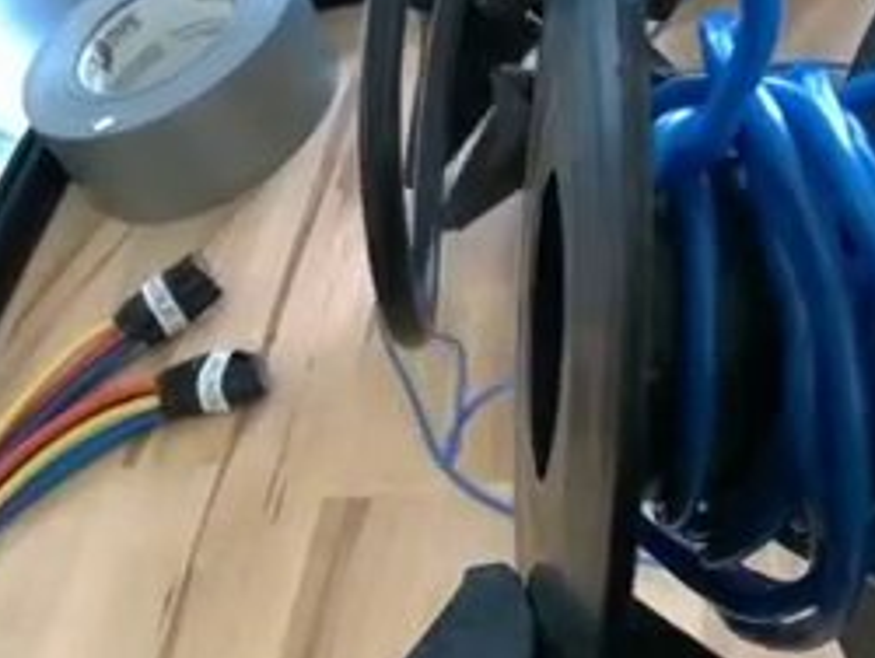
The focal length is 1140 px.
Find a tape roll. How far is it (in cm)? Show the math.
Pixel: (180, 75)
Opposite edges: (54, 146), (314, 16)
Size in pixels = √((314 - 54)² + (146 - 16)²) = 291 px
Real size ≈ 12.3 cm
Distance = focal length · real size / size in pixels = 1140 · 12.3 / 291 = 48.2 cm
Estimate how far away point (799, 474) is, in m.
0.09
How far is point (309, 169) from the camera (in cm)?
48.4
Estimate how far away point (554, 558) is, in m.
0.10
